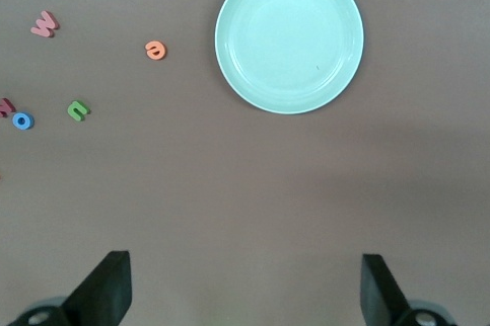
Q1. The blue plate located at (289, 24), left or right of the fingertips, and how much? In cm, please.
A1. Just about 3.4 centimeters to the right.

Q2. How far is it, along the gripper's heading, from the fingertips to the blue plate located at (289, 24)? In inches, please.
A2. 15.4 inches forward.

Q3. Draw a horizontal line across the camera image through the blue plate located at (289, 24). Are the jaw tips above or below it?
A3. The jaw tips appear below the blue plate located at (289, 24) in the camera image.

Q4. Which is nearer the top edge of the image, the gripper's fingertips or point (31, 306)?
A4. The gripper's fingertips are closer to the top edge than point (31, 306).

